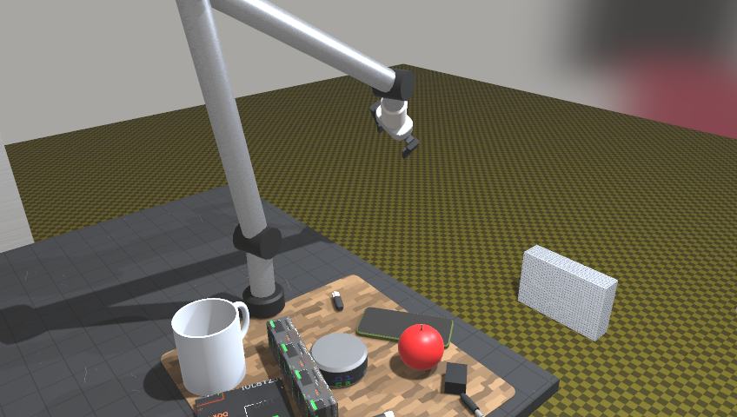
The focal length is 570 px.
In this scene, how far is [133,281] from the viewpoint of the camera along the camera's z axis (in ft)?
3.47

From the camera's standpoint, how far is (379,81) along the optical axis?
951mm

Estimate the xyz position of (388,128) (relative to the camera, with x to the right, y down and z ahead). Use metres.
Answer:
(0.041, -0.160, 1.132)

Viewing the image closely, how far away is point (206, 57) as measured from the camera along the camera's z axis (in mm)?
724

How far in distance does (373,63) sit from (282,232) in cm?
45.4

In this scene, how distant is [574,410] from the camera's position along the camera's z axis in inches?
77.50

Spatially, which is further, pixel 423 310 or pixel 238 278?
pixel 238 278

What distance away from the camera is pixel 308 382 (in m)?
0.75

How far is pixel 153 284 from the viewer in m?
1.05

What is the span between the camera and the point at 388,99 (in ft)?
3.35

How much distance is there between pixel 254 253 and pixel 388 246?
6.946ft

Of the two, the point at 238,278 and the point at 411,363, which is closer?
the point at 411,363

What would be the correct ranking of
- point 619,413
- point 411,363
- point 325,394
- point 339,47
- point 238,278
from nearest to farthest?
point 325,394 < point 411,363 < point 339,47 < point 238,278 < point 619,413

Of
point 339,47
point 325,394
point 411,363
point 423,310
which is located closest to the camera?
point 325,394

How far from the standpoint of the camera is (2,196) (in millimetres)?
2341

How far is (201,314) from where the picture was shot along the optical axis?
832 millimetres

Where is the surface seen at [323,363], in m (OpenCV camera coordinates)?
(-0.063, 0.218, 0.800)

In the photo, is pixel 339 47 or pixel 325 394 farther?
pixel 339 47

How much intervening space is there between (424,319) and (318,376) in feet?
0.79

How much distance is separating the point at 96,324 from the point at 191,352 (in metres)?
0.28

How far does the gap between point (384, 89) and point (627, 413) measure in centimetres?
159.0

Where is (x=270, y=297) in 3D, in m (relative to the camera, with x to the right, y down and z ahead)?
(-0.162, 0.148, 0.944)

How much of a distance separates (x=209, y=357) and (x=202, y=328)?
8.7cm
